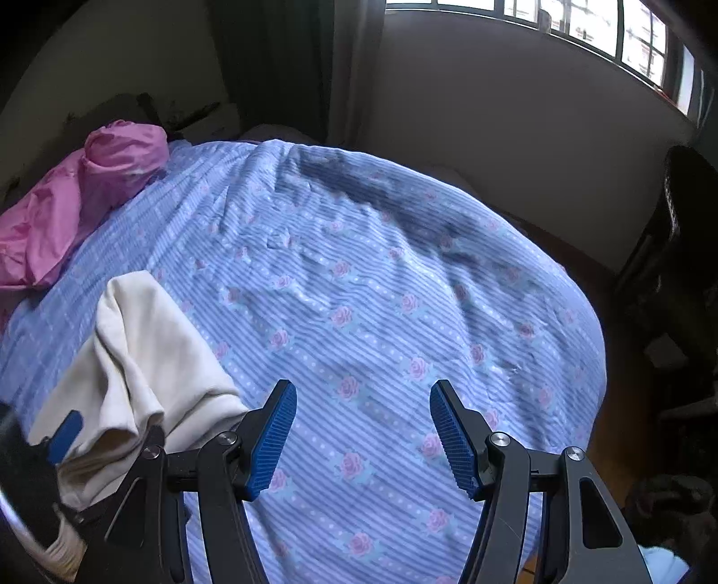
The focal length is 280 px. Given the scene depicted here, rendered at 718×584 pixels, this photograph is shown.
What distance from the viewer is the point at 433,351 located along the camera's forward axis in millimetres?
242

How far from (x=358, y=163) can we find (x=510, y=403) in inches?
14.15

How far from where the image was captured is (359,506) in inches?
6.65

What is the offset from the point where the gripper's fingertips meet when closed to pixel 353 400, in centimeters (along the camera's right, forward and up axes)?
(-0.9, 9.0, -4.0)

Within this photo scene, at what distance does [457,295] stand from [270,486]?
0.253 meters

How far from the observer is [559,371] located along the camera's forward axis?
0.221 m

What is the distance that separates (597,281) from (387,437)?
126.8cm

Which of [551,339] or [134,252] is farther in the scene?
[134,252]

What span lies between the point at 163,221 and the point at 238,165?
0.582 feet

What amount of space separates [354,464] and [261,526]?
3.91 inches

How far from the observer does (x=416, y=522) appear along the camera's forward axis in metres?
0.161

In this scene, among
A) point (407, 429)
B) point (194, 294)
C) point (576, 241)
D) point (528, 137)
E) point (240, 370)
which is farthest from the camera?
point (576, 241)

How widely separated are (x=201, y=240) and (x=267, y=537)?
1.199 feet

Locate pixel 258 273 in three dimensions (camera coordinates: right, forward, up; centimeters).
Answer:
(-12.0, 30.0, 4.0)

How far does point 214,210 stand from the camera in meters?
0.368

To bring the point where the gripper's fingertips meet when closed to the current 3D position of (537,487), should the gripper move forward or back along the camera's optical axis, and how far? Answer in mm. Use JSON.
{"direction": "back", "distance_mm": 71}

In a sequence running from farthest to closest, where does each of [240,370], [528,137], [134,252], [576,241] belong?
[576,241], [528,137], [134,252], [240,370]

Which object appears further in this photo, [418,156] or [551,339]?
[418,156]

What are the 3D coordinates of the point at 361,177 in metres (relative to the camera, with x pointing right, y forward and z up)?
(-0.003, 0.355, 0.182)

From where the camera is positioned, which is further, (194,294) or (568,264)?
(568,264)

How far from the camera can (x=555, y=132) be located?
68.5 cm

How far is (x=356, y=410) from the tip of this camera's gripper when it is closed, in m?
0.097

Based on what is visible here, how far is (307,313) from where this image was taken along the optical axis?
0.876ft

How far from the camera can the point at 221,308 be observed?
0.891 ft

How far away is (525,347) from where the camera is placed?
23.8 centimetres

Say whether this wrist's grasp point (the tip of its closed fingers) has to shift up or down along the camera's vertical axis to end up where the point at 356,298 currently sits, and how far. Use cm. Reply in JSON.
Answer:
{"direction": "up", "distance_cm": 4.6}

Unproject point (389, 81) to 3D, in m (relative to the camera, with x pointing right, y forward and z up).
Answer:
(0.112, 0.871, 0.954)
